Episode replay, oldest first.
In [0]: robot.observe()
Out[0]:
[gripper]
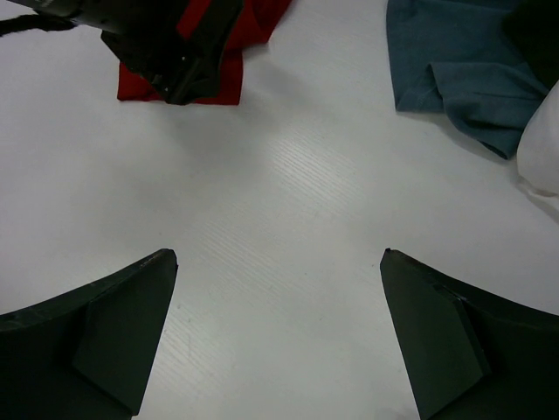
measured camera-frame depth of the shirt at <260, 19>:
38.6 cm
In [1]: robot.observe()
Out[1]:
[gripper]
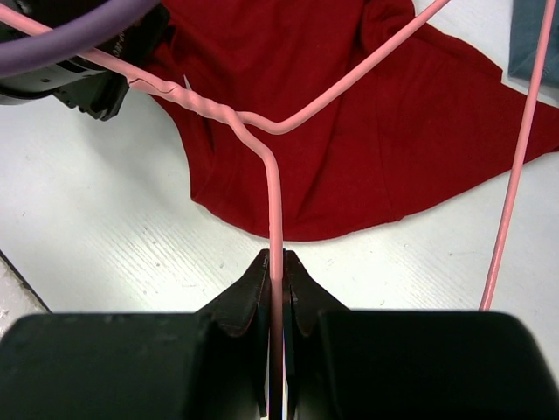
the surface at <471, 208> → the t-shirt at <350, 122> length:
12.3 cm
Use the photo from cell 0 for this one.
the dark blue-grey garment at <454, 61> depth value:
33.8 cm
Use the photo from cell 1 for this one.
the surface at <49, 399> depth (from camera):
2.9 cm
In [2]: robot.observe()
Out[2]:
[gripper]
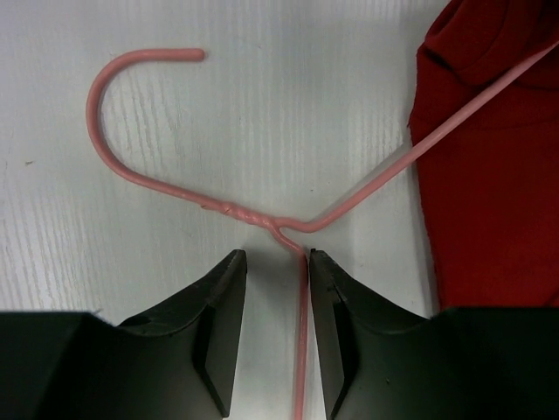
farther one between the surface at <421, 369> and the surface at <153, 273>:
the surface at <153, 273>
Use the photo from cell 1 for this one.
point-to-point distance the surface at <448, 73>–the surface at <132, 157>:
29.1 cm
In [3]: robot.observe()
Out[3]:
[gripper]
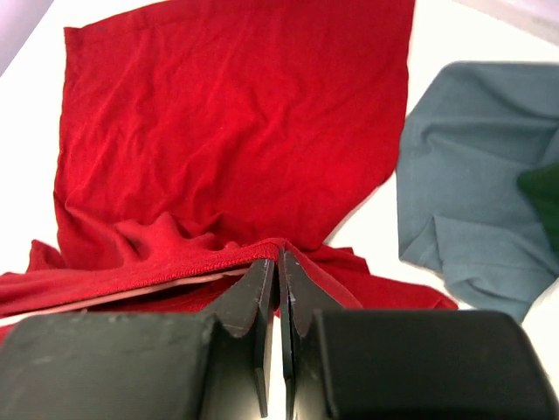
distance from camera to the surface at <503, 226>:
31.1 cm
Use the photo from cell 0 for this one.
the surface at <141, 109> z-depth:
39.0 cm
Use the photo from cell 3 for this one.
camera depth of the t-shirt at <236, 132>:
41.1 cm
